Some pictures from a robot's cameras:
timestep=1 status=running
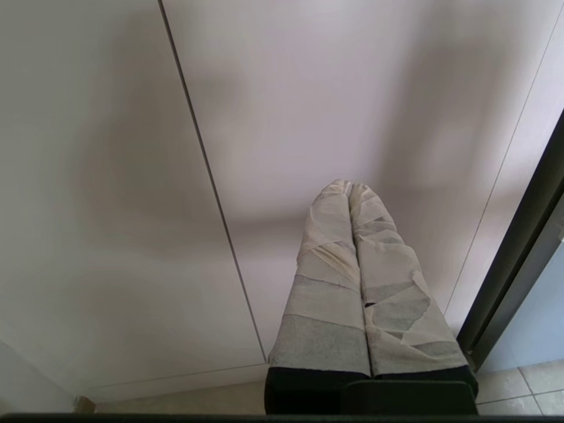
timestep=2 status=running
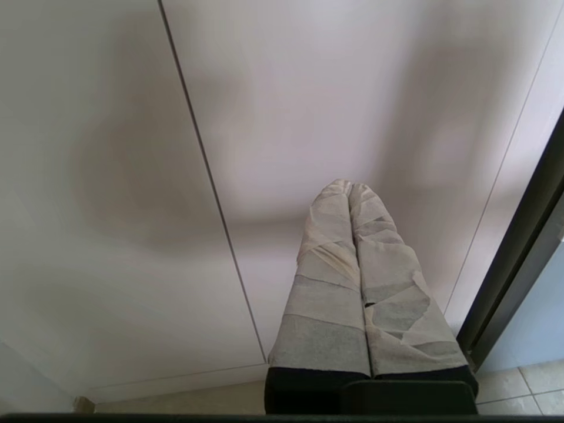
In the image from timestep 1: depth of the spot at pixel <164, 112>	49.8 cm
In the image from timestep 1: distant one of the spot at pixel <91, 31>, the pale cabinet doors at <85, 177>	The pale cabinet doors at <85, 177>
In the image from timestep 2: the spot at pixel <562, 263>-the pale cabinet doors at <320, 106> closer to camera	The pale cabinet doors at <320, 106>
